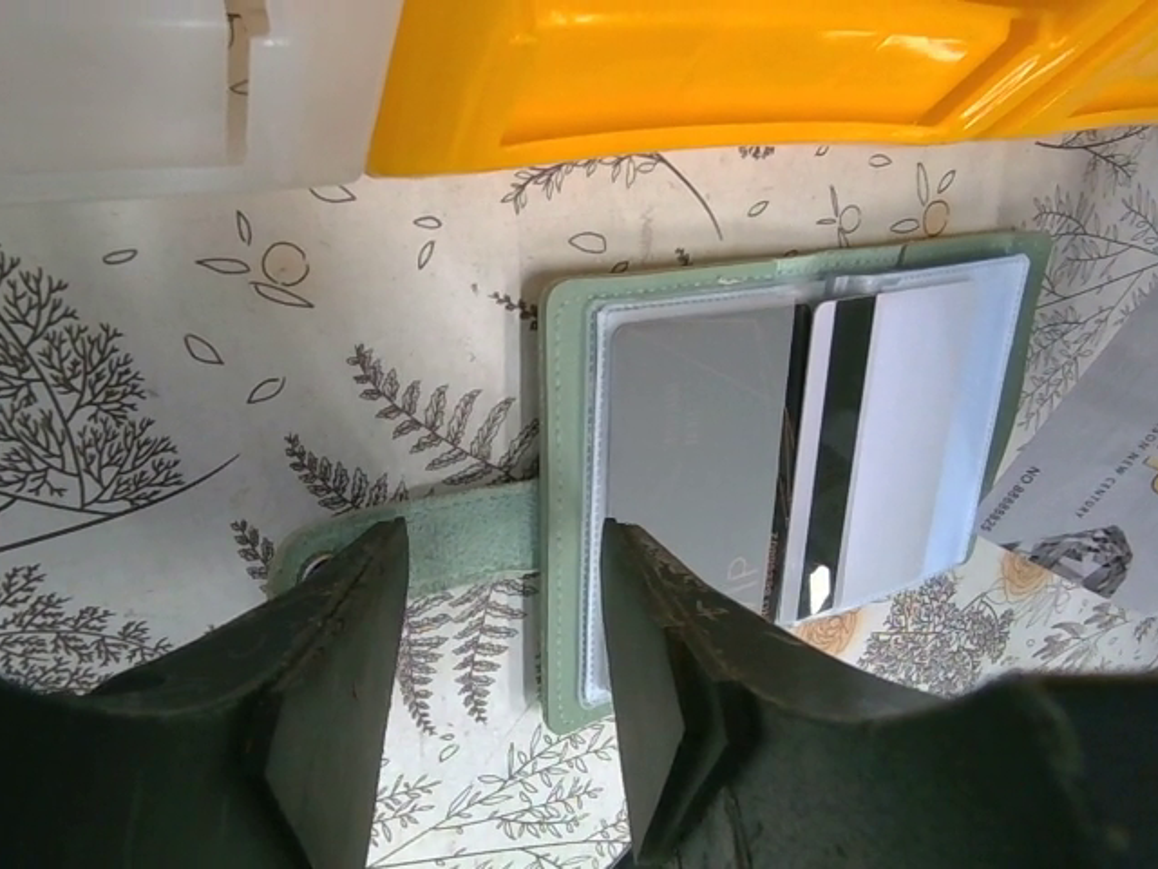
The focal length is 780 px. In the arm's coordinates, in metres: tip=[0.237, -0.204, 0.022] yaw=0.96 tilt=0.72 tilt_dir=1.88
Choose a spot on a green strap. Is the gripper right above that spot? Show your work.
Green strap: pixel (469, 525)
Going straight down, the gripper lands at: (481, 518)
Gap right in the picture ≈ -0.002 m
Gap up in the picture ≈ -0.002 m
Picture right, in the arm's axes = (cos(yaw), sin(yaw)) = (cos(0.96), sin(0.96)) = (0.574, 0.819)
Picture up, in the arm's axes = (-sin(yaw), cos(yaw)) = (-0.819, 0.574)
Move = gap right × picture right + gap up × picture up = -0.002 × (0.574, 0.819) + (-0.002) × (-0.819, 0.574) = (0.000, -0.003) m
Goal = tip + move = (0.237, -0.204) + (0.000, -0.003) = (0.237, -0.207) m
Distance to move = √(0.000² + (-0.003)²) = 0.003 m
Lined up (within 0.02 m)? 0.003 < 0.02, so yes
